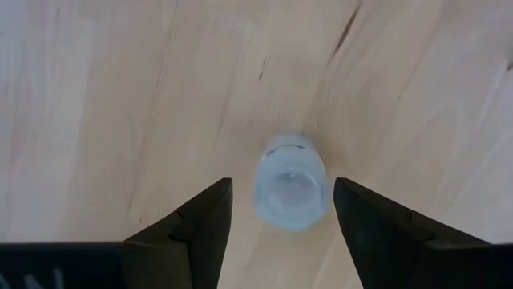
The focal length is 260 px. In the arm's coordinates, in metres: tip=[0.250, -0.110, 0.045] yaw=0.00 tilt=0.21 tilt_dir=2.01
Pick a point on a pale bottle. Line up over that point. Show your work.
Pale bottle: at (290, 181)
Going straight down, the gripper lands at: (282, 192)
Gap right in the image ≈ 0.004 m
Gap up in the image ≈ 0.005 m
Image right, in the arm's axes = (cos(yaw), sin(yaw)) = (cos(0.00), sin(0.00)) = (1.000, 0.000)
Image up, in the arm's axes = (-sin(yaw), cos(yaw)) = (0.000, 1.000)
Move = gap right × image right + gap up × image up = 0.004 × (1.000, 0.000) + 0.005 × (0.000, 1.000) = (0.004, 0.005) m
New position = tip + move = (0.250, -0.110) + (0.004, 0.005) = (0.254, -0.105) m
Length of the move = √(0.004² + 0.005²) = 0.006 m
Lined up before moving (within 0.02 m)? 0.006 < 0.02, so yes
